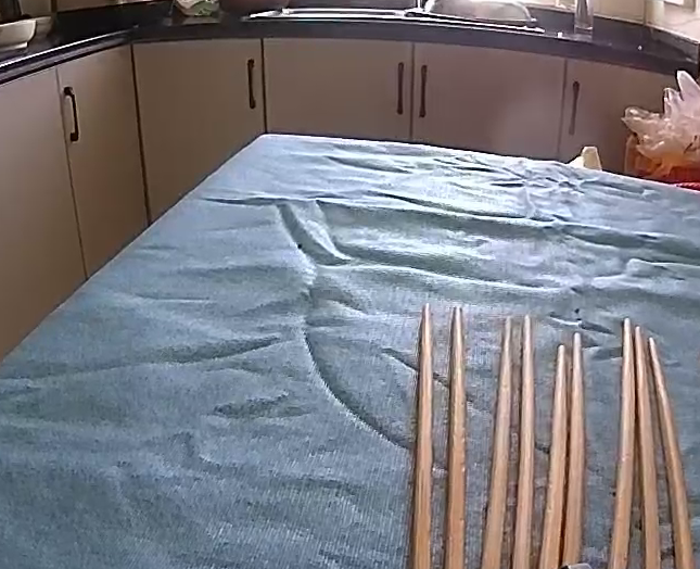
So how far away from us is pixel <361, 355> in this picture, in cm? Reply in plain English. Looks like 34 cm.
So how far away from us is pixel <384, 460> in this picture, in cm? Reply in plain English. Looks like 27 cm.
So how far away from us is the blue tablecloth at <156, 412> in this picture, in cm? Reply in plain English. Looks like 29 cm.
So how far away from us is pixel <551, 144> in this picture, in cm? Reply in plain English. Looks like 157 cm.
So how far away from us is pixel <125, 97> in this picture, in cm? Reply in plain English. Looks like 162 cm.
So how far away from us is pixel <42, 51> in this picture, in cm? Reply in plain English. Looks like 123 cm.
